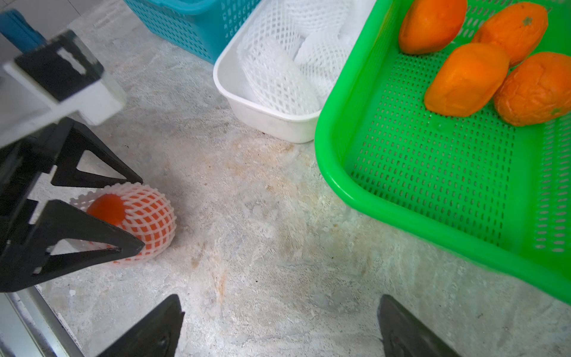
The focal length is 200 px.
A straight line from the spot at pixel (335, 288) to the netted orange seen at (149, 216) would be 212 millimeters long.
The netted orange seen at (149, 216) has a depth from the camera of 211 millimeters.
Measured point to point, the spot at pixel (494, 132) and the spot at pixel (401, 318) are 323 millimeters apart.
